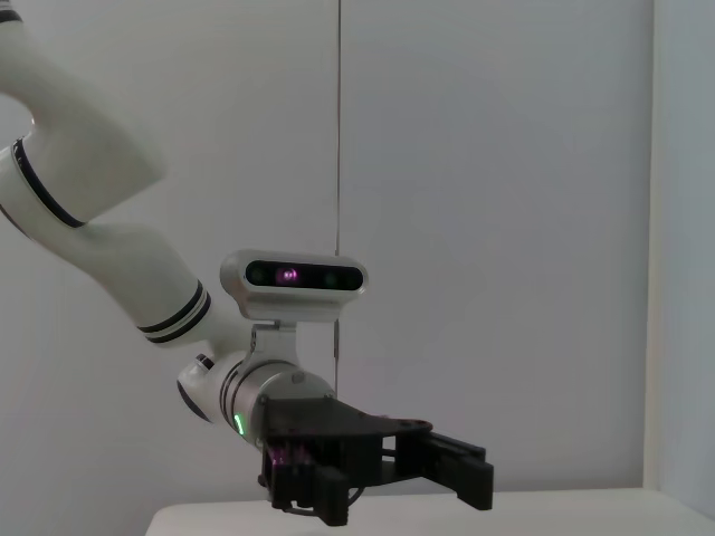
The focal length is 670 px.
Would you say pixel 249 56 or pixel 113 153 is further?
pixel 249 56

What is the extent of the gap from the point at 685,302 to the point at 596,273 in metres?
0.100

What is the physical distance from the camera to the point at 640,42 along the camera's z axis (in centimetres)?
79.9

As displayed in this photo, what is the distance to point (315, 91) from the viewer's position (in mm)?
743

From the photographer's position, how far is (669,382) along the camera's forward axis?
77.6 centimetres

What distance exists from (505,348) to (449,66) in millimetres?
329

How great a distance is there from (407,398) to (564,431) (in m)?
0.193

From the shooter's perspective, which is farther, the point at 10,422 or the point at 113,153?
the point at 10,422

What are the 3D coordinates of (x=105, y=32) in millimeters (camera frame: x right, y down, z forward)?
(-270, -247, 712)

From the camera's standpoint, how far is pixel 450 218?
77.2cm

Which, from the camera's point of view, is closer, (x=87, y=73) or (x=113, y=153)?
(x=113, y=153)

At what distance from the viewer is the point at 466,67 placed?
0.765 metres

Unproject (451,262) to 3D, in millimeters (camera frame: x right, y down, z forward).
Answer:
(99, -8, 775)

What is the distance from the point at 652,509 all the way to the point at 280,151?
0.551 meters

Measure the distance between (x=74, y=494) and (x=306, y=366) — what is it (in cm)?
28.1

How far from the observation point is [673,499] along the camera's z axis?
75.2 centimetres

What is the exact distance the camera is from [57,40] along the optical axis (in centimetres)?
70.7

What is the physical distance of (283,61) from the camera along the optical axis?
28.97 inches

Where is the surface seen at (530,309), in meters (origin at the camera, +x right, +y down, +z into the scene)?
(0.192, 0.046, 0.791)

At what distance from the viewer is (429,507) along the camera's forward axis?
72.2 cm

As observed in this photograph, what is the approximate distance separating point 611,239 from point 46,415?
26.14 inches
